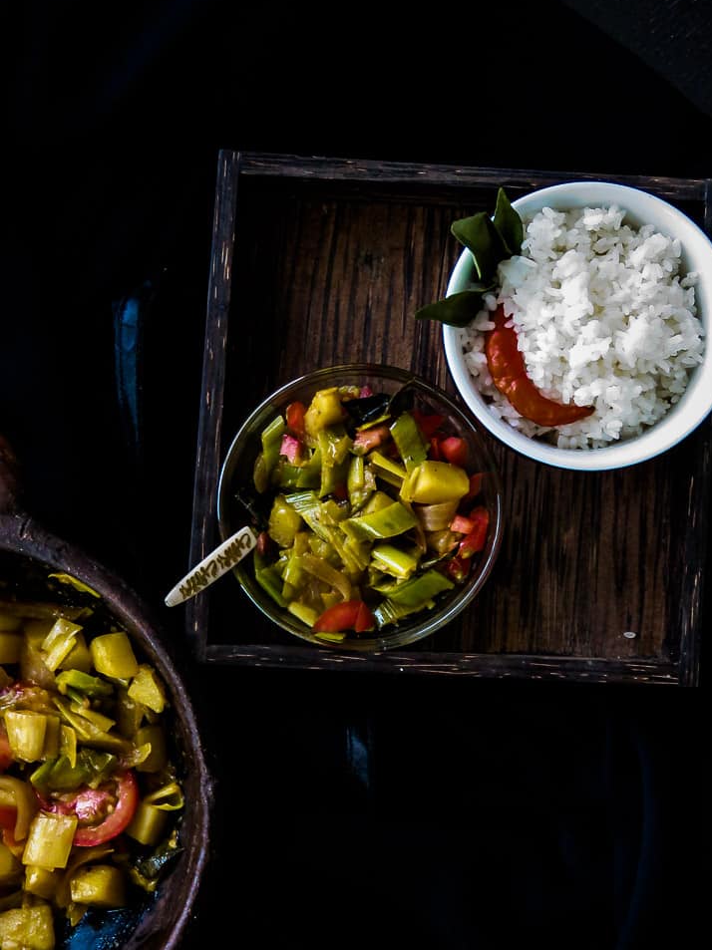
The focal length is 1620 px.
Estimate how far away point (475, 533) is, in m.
0.767
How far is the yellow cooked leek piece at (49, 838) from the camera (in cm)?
77.4
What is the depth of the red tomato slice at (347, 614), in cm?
75.7
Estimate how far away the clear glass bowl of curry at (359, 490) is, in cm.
76.7
